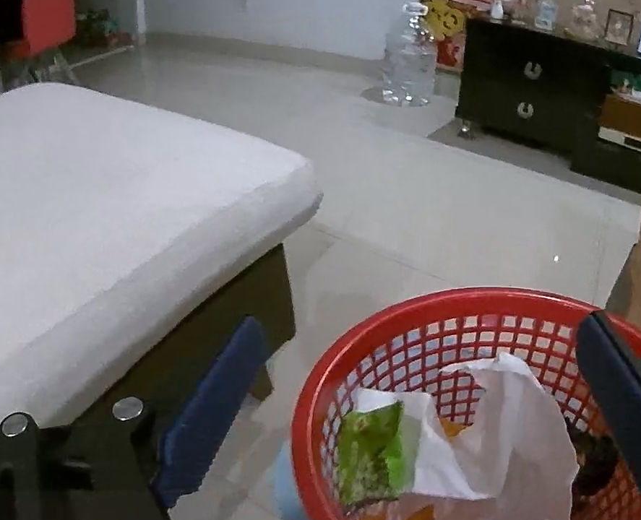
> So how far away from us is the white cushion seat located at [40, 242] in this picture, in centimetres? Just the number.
36.3
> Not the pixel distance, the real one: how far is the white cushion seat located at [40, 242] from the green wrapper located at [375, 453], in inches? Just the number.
13.6
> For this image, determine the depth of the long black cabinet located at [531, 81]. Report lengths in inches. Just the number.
48.8
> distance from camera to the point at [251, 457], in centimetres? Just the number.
67.0
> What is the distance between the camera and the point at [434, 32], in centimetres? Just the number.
175.2
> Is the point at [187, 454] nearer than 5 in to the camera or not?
Yes.
